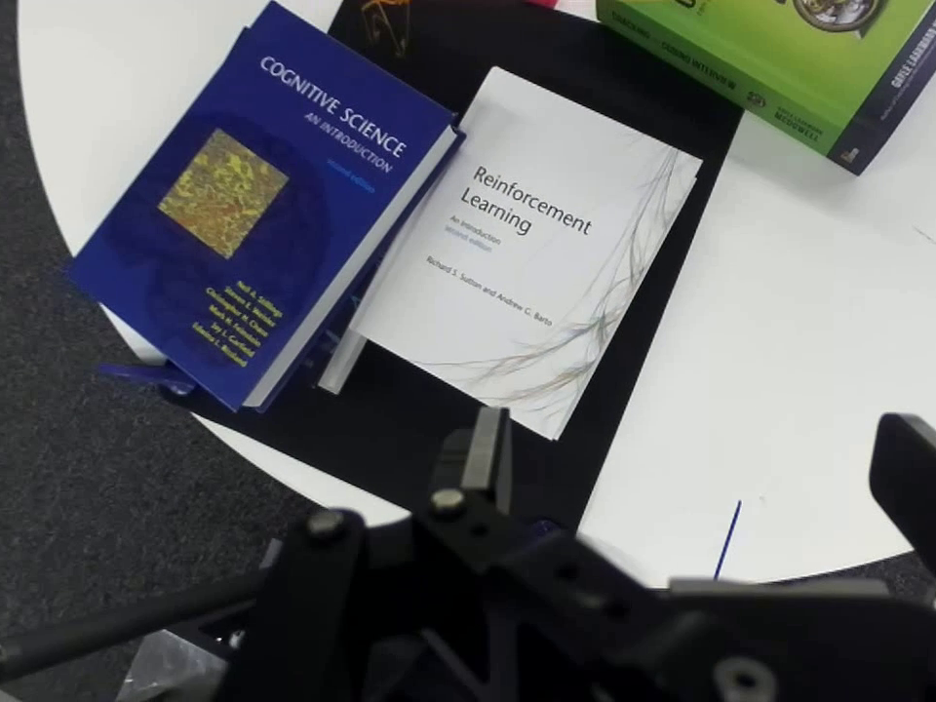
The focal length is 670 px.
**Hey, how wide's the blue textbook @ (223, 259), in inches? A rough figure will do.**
10 in

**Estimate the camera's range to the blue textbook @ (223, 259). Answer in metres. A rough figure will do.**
0.48 m

